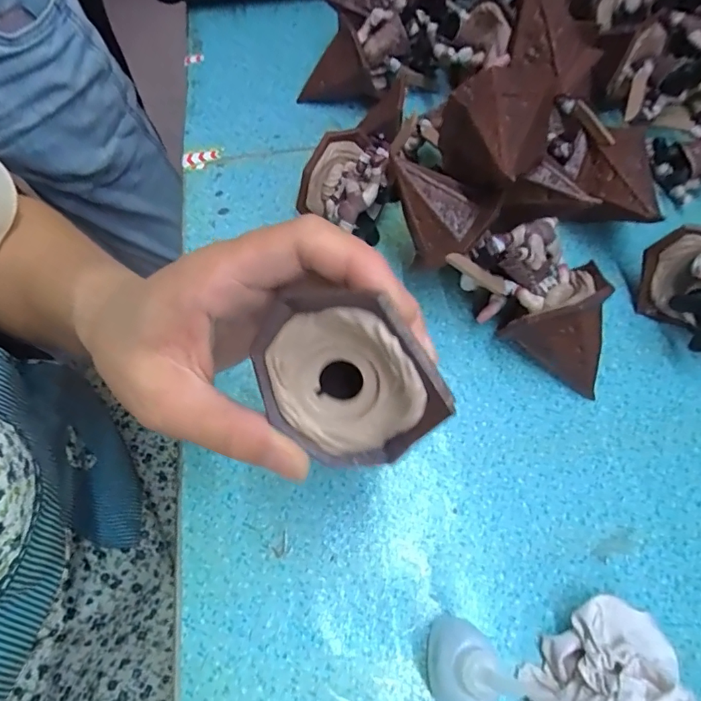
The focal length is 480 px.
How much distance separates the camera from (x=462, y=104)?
262 mm

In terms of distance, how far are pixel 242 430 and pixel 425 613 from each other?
144 millimetres

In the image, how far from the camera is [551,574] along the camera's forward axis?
0.811 ft

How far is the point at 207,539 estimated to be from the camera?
24.8 cm

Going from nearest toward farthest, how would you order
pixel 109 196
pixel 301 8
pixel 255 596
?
pixel 255 596 → pixel 301 8 → pixel 109 196

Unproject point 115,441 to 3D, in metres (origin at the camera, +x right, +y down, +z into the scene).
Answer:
(-0.209, 0.081, 0.418)

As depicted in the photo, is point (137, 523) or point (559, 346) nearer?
point (559, 346)

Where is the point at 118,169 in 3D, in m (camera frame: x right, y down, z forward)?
(-0.257, -0.199, 0.526)

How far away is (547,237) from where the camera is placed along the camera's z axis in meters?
0.273

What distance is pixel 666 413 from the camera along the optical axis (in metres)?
0.290

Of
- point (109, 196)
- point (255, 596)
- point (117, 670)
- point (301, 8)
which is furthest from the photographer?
point (109, 196)

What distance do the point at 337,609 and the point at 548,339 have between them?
0.179m

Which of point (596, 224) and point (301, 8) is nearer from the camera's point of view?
point (596, 224)

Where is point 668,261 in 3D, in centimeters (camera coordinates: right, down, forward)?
(19.3, -5.4, 30.5)

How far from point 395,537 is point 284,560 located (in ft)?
0.192

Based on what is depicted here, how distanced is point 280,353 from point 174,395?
42 mm

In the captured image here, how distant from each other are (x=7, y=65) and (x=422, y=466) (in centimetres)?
44.3

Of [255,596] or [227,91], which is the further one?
[227,91]

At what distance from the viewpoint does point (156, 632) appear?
367 mm

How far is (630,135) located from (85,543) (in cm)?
48.2

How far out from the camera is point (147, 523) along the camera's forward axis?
1.252 ft

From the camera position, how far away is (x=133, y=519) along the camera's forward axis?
0.380m

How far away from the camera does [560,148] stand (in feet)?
1.048
